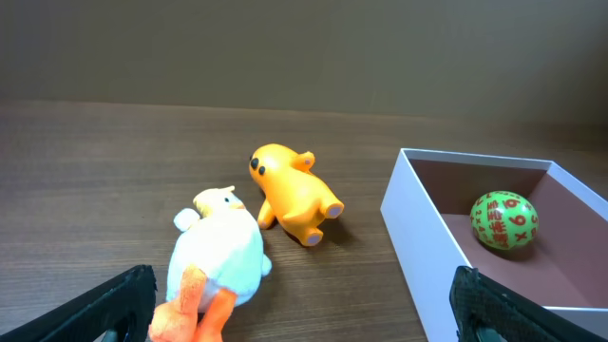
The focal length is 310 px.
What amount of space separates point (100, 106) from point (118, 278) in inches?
22.56

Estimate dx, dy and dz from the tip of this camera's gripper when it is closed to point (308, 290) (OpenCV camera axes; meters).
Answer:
(0.004, 0.076, 0.191)

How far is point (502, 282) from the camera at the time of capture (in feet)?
1.044

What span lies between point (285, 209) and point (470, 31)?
20.92 inches

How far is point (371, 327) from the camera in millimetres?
263

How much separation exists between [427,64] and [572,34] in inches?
12.16

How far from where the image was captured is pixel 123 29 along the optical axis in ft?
1.622

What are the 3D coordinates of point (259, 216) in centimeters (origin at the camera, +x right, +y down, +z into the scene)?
(-5.0, 4.9, 34.6)

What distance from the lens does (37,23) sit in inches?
18.57

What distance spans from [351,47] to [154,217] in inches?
17.37

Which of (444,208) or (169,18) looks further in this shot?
(169,18)

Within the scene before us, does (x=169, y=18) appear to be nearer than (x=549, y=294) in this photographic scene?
No

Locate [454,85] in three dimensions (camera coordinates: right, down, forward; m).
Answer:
(0.316, -0.183, 0.648)

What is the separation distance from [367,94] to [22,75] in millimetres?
610

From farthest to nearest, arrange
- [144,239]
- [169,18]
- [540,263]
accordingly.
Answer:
[169,18] → [540,263] → [144,239]

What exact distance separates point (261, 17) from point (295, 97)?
6.13 inches

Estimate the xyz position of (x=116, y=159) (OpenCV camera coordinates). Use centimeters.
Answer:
(-25.8, -1.7, 41.9)

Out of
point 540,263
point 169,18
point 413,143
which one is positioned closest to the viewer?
point 540,263

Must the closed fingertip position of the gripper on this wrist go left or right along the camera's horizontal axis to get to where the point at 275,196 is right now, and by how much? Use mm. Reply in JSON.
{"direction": "left", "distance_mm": 30}

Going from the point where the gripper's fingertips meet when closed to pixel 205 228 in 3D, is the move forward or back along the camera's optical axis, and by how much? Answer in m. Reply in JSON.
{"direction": "forward", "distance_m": 0.144}

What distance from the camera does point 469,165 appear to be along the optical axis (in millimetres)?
356

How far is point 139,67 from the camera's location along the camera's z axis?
1.744 feet

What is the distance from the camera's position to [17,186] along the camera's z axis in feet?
1.158

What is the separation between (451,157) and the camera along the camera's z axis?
348 mm

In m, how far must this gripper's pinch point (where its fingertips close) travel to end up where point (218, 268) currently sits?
0.143

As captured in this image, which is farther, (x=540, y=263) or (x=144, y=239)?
(x=540, y=263)

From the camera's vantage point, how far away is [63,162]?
0.399m
